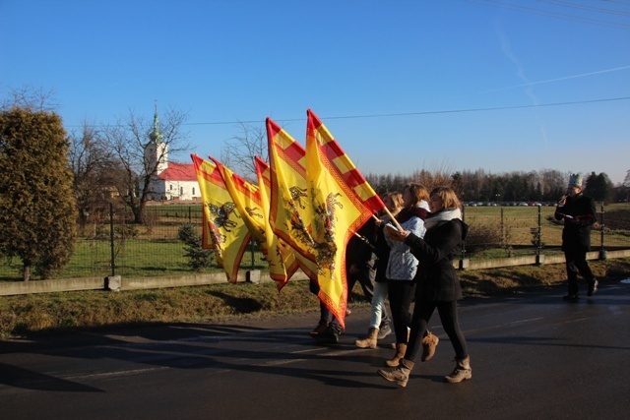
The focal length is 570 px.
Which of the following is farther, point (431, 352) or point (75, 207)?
point (75, 207)

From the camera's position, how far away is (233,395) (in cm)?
520

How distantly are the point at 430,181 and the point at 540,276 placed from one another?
5.61 metres

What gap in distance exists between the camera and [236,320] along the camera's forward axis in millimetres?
8984

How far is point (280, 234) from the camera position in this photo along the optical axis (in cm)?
677

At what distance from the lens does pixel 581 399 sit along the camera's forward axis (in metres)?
5.09

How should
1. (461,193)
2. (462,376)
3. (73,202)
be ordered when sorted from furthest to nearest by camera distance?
(461,193)
(73,202)
(462,376)

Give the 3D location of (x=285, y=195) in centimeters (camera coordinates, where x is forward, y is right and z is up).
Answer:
(678, -35, 18)

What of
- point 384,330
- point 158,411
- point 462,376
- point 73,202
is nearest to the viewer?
point 158,411

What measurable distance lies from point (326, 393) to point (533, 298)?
23.7 ft

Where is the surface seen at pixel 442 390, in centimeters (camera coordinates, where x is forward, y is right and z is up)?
(536, 121, -172)

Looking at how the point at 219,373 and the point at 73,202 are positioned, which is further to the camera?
the point at 73,202

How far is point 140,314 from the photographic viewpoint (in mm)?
9031

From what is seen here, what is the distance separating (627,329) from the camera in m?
8.01

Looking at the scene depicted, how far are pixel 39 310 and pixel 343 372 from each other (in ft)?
16.6

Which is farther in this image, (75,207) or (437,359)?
(75,207)

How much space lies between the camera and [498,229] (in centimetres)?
1875

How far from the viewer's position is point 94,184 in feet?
106

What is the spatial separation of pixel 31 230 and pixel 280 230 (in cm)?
542

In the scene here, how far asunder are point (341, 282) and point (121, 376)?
249 centimetres

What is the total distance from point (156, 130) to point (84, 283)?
3137cm

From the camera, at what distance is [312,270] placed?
21.2 ft

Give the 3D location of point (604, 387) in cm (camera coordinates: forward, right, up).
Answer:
(545, 280, -171)
